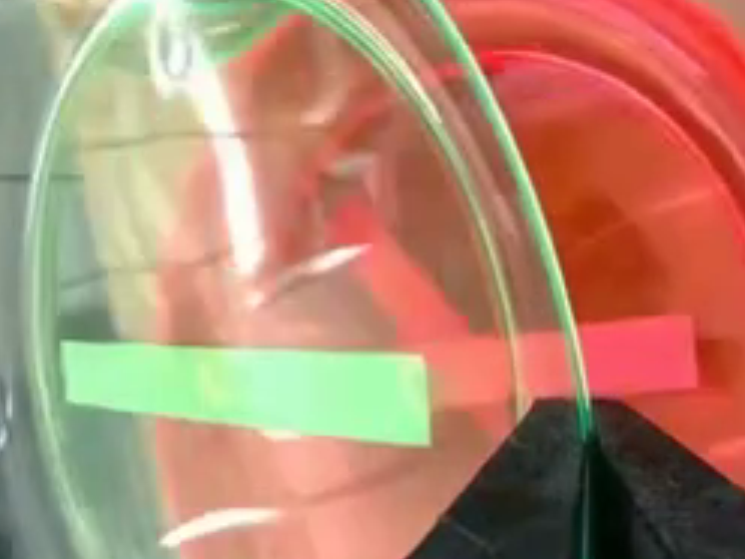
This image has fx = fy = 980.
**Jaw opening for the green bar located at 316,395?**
The green bar located at 316,395: about 1.3 cm.

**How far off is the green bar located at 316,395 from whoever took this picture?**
15.9 cm, roughly.

